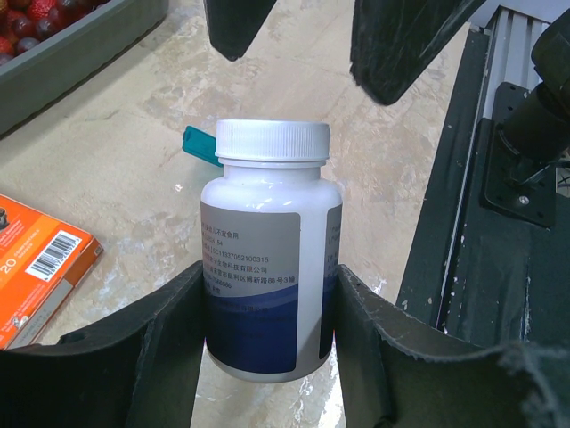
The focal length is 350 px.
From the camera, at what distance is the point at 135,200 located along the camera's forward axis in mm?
294

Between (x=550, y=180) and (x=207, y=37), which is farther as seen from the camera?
(x=207, y=37)

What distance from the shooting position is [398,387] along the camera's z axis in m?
0.061

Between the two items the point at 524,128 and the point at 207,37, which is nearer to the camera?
the point at 524,128

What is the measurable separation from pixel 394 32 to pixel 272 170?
51mm

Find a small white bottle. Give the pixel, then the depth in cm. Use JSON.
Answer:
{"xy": [267, 205], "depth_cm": 10.2}

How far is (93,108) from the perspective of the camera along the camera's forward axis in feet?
1.109

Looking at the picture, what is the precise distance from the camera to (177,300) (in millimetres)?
103

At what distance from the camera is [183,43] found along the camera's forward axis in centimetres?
40.3

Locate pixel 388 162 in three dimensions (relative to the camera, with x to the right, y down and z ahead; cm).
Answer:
(10.0, -5.5, 35.3)

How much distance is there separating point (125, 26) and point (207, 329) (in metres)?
0.358

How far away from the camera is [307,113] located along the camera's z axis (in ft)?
1.223

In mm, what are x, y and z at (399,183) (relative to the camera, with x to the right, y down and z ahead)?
(107, -33, 342)

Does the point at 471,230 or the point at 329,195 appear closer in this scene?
the point at 329,195

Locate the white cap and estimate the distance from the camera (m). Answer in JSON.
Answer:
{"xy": [272, 141], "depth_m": 0.103}

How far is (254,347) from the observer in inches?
4.42

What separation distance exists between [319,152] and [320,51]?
1.217 feet

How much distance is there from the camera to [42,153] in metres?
0.305

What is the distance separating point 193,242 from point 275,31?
0.305 m
